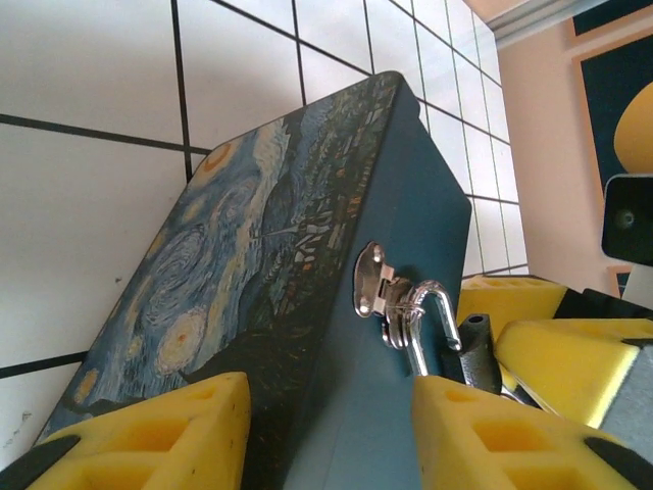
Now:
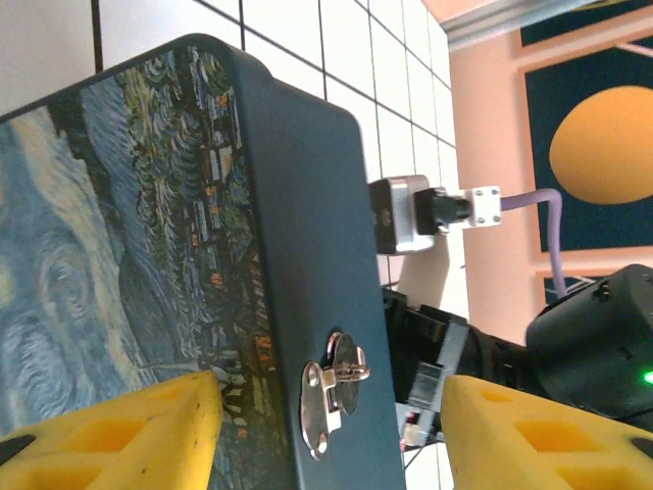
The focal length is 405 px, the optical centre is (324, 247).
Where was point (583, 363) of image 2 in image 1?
moved
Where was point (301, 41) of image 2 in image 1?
[353, 52]
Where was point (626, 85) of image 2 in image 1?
out of view
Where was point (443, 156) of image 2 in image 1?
[497, 152]
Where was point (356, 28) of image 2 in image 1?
[403, 35]
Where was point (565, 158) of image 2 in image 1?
[632, 145]
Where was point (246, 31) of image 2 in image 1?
[304, 47]
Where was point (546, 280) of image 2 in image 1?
[619, 275]
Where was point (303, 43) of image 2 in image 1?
[355, 54]
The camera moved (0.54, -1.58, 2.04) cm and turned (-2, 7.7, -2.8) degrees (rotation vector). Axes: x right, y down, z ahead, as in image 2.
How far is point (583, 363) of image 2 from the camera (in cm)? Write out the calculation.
Match in image 1: it moved, so can't triangulate
Depth by eye ≈ 18.0 cm
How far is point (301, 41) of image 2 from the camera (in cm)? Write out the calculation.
Match in image 1: (353, 52)
Lens distortion: small
Corrected for the turn = (353, 52) rotated by (2, -7.7, 2.8) degrees = (309, 35)
Shift in x = 309 - 301 = 8 px, too small to triangulate
Depth by eye ≈ 33.2 cm
